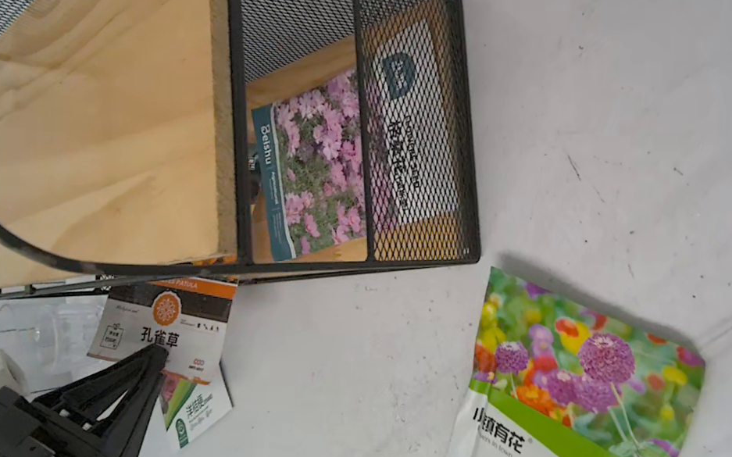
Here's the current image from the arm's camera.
Q: How far is the spot at pixel (132, 446) from where the picture was taken?
Options: 9.1 centimetres | 18.1 centimetres | 4.6 centimetres | 35.9 centimetres
A: 35.9 centimetres
Q: For this image, determine the depth of the spot at pixel (543, 142).
Options: 28.0 centimetres | 45.2 centimetres
A: 28.0 centimetres
Q: Need depth of the spot at pixel (611, 108) from the camera.
Options: 17.7 centimetres | 52.1 centimetres | 36.3 centimetres | 25.3 centimetres
A: 25.3 centimetres
Q: How much distance separates the camera from the spot at pixel (691, 275)?
Options: 47.8 centimetres | 10.6 centimetres | 22.6 centimetres
A: 22.6 centimetres
Q: Now find how far the spot at pixel (643, 338) is from the spot at pixel (44, 159).
Options: 61.4 centimetres | 32.1 centimetres
A: 32.1 centimetres
Q: Work out how far the spot at pixel (44, 159) is from the camera's viewpoint.
Options: 10.6 centimetres | 18.2 centimetres | 53.2 centimetres | 31.1 centimetres
A: 31.1 centimetres
Q: Kindly provide the distance between the spot at pixel (611, 108) and the spot at pixel (691, 275).
Options: 6.2 centimetres | 8.7 centimetres
A: 8.7 centimetres
Q: Which has the larger depth value, the spot at pixel (643, 338) or the spot at pixel (558, 272)?
Options: the spot at pixel (643, 338) | the spot at pixel (558, 272)
A: the spot at pixel (558, 272)
